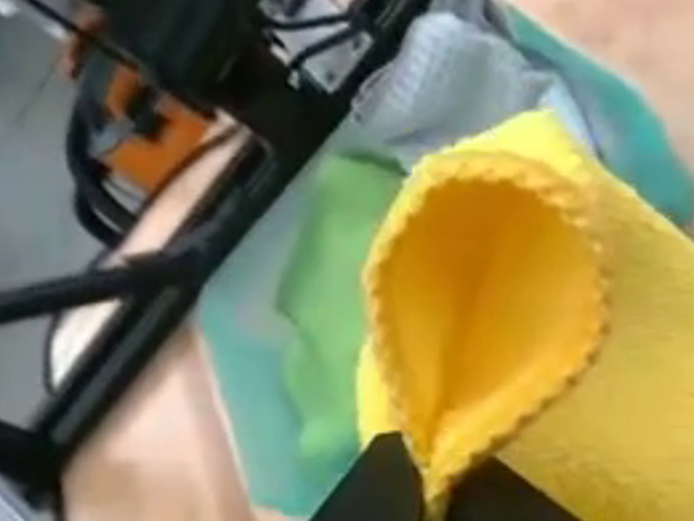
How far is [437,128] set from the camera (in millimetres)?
471

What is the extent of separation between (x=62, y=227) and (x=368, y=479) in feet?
11.767

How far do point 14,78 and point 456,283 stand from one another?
213.67 inches

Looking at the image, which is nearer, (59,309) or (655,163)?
(655,163)

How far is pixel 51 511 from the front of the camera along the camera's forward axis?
706mm

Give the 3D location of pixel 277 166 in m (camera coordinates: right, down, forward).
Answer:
(-0.052, -0.069, 0.648)

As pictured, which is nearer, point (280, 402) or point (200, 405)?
point (280, 402)

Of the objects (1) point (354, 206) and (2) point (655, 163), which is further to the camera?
(1) point (354, 206)

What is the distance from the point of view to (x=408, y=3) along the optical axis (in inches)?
24.58

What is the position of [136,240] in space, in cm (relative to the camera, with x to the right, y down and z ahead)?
(-19.9, -1.8, 81.5)

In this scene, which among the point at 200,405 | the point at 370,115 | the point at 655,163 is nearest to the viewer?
the point at 655,163

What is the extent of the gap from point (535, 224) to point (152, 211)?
2.457ft

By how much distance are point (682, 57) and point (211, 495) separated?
379 mm

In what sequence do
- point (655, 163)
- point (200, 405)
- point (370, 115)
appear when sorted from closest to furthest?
point (655, 163) < point (370, 115) < point (200, 405)

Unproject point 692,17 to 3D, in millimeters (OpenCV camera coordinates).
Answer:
(173, -121, 443)

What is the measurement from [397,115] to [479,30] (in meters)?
0.060

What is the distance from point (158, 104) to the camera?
218.4cm

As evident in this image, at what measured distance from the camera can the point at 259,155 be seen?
0.674 meters

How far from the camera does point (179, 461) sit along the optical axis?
0.603 metres

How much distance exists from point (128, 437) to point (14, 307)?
135mm

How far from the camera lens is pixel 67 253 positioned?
331.1cm

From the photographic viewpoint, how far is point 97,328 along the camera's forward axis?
762mm

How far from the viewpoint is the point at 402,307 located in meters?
0.098
